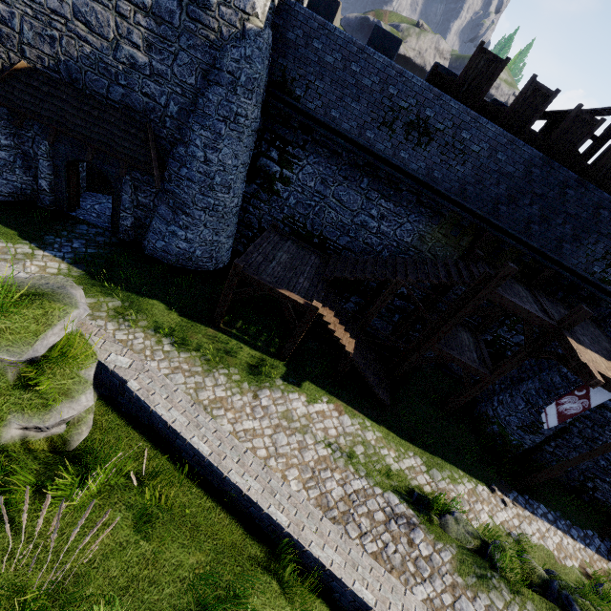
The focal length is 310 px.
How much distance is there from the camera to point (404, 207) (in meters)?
13.1

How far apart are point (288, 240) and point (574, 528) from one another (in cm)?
1686

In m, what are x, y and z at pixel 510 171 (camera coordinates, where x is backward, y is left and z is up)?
(-11.11, -7.45, 4.88)

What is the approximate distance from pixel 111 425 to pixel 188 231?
9676 mm

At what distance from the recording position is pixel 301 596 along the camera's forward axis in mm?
4098

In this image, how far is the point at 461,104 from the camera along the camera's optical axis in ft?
34.2

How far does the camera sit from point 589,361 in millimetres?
9523

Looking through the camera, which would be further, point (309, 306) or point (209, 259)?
point (209, 259)

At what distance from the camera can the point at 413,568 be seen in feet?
26.9

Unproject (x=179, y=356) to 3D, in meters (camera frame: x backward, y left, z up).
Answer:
(-10.75, 4.42, -1.80)

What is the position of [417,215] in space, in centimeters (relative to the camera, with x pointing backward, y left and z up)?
(-1316, -483, 389)

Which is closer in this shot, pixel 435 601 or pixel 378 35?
pixel 435 601

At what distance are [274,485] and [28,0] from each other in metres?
15.2

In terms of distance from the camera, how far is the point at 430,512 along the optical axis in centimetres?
980

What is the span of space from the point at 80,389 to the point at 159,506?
197 centimetres

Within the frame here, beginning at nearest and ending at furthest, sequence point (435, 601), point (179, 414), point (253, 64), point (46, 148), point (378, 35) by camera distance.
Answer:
point (179, 414)
point (435, 601)
point (253, 64)
point (46, 148)
point (378, 35)

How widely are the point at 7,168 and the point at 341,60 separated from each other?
13.6 metres

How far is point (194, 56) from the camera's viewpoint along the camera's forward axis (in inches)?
389

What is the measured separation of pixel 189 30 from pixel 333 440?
1408cm

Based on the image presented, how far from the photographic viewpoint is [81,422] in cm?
452

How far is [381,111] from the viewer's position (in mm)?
11023

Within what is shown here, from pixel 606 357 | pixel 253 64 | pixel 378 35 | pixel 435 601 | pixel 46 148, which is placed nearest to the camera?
pixel 435 601
